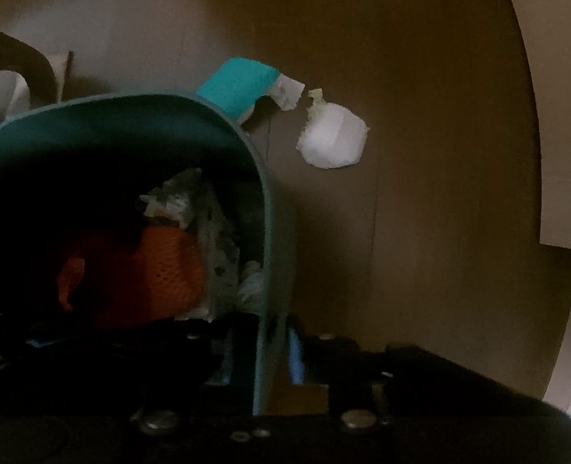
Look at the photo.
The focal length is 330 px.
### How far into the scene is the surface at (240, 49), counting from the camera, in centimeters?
41.7 centimeters

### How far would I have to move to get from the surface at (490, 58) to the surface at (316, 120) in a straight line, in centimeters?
30.1 centimeters

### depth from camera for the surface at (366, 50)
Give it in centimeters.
40.4 centimeters

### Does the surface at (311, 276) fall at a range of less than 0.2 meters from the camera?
no

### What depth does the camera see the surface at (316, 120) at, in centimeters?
40.3 centimeters

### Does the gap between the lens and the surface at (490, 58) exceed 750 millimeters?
no

